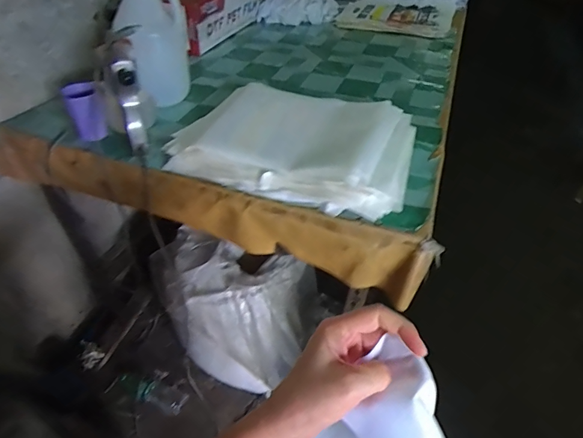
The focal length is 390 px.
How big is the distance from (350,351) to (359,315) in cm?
3.2

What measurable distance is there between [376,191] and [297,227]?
151 mm

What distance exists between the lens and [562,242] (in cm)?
183.0

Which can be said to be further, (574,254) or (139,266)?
(574,254)

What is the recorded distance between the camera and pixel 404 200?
707mm

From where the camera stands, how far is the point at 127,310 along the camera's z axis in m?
1.322

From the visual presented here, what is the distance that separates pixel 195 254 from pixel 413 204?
0.622 metres

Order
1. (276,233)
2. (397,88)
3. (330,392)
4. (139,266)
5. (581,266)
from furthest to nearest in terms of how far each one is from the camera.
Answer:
(581,266)
(139,266)
(397,88)
(276,233)
(330,392)

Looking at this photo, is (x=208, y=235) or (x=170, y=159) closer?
(x=170, y=159)

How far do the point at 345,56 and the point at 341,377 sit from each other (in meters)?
1.115

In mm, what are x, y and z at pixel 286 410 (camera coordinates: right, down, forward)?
(-3, 140, 288)

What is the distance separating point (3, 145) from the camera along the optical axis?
31.83 inches

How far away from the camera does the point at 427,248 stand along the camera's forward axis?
631 millimetres

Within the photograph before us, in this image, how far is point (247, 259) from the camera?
111.0 centimetres

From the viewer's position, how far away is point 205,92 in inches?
39.96

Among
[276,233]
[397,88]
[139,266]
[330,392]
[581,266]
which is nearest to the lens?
[330,392]

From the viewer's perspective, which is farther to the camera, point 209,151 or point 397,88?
point 397,88

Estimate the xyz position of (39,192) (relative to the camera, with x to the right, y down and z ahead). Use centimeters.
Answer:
(-57.4, -6.0, 89.5)

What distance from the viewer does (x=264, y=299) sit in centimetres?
104.7

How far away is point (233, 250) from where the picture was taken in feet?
3.702

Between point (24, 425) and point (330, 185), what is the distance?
0.508 m

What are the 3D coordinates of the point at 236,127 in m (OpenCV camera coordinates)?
(-0.112, -0.185, 0.800)

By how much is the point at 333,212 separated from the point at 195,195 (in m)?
0.265
